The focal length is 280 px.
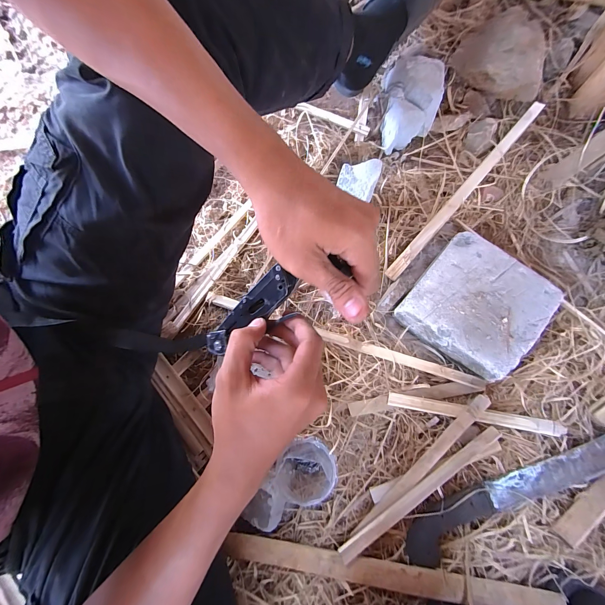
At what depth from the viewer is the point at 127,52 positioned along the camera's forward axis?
0.17m

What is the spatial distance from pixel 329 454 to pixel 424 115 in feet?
2.26

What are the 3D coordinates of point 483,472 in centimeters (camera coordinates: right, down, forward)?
(28.4, 26.6, 44.1)

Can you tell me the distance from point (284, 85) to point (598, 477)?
2.365 ft

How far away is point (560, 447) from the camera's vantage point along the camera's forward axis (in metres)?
0.45

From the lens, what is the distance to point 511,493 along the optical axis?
41.6 cm

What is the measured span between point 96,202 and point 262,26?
25.2 centimetres

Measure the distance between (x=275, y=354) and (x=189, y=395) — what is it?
11.72 inches

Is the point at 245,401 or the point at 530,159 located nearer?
the point at 245,401

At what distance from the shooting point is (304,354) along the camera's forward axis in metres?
0.22

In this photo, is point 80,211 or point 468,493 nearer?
point 80,211

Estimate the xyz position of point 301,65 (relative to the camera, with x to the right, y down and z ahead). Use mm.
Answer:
(-1, -312, 371)

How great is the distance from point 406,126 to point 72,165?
0.60 metres

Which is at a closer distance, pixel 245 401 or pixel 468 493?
pixel 245 401

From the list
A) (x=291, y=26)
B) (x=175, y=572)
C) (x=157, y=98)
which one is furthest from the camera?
(x=291, y=26)

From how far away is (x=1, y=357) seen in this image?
0.24m

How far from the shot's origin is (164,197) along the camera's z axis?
30.3cm

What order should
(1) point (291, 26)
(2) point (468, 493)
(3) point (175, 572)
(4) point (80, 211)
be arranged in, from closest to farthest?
(3) point (175, 572)
(4) point (80, 211)
(1) point (291, 26)
(2) point (468, 493)

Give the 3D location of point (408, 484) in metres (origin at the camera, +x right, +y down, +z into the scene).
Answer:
(0.163, 0.280, 0.433)

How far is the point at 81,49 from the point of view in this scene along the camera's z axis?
194mm

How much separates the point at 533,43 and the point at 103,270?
928 mm

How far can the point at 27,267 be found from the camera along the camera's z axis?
1.051ft

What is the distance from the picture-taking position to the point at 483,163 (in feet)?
1.98
